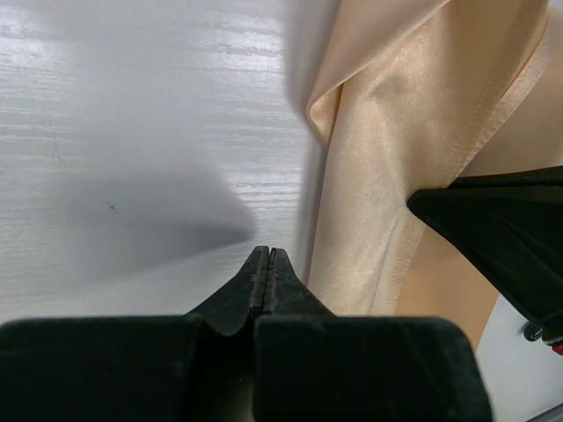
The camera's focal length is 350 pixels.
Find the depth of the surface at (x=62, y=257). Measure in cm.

12.9 cm

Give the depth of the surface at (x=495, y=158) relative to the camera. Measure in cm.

19.5 cm

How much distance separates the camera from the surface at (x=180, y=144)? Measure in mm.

130 mm

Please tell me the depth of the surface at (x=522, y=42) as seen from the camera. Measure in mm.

146 mm

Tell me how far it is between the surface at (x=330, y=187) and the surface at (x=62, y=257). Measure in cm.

11.0 cm

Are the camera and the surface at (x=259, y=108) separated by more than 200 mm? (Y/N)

N

